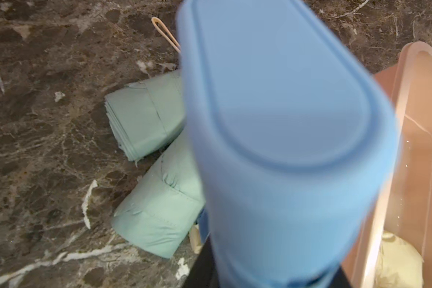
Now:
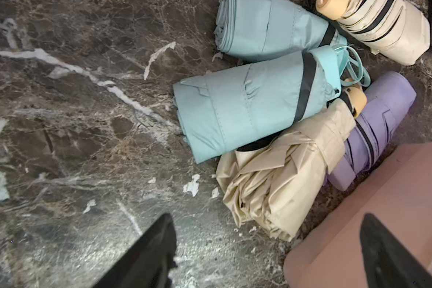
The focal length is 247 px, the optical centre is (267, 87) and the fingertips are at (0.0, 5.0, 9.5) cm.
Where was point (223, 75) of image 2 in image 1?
[143, 184]
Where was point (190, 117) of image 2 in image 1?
[137, 236]
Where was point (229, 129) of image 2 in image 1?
[176, 218]
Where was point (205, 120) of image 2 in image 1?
[151, 228]
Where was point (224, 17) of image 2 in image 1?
[117, 136]
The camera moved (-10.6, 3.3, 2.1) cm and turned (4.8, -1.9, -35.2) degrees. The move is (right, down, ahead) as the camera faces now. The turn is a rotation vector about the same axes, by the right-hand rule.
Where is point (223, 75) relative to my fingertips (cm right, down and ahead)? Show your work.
In image 1: (143, 184)
Lens distortion: small
Corrected for the turn = (143, 184) rotated by (-4.8, 1.9, 35.2) degrees = (111, 117)
Shift in x = 111 − 223 = -112 px
Pixels from centre = 111 − 267 = -156 px
Depth = (focal length × move right − pixels from centre × move ahead) / shift = (247 × (-10.6) − (-156) × 2.1) / (-112) = (-2618.2 − (-327.6)) / (-112) = -2290.6 / (-112) = 20.5 cm
Right of the camera = (x − centre x) × depth / focal length = (223 − 267) × 20.5 / 247 = -3.7 cm
Down from the camera = (y − centre y) × depth / focal length = (75 − 87) × 20.5 / 247 = -1.0 cm
Offset = (right, down, depth) − fingertips = (-3.7, -1.0, 20.5) − (0.0, 5.0, 9.5) = (-3.7, -6.0, 11.0) cm
Between the fingers? no
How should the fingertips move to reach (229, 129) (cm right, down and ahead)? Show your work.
In image 1: (176, 218)
Lens distortion: small
Corrected for the turn = (176, 218) rotated by (-4.8, 1.9, 35.2) degrees = (116, 165)
Shift in x = 116 − 229 = -113 px
Pixels from centre = 116 − 267 = -151 px
Depth = (focal length × move right − pixels from centre × move ahead) / shift = (247 × (-10.6) − (-151) × 2.1) / (-113) = (-2618.2 − (-317.1)) / (-113) = -2301.1 / (-113) = 20.4 cm
Right of the camera ≈ -3.2 cm
Down from the camera ≈ 3.3 cm
Offset = (right, down, depth) − fingertips = (-3.2, 3.3, 20.4) − (0.0, 5.0, 9.5) = (-3.2, -1.7, 10.9) cm
Between the fingers? no
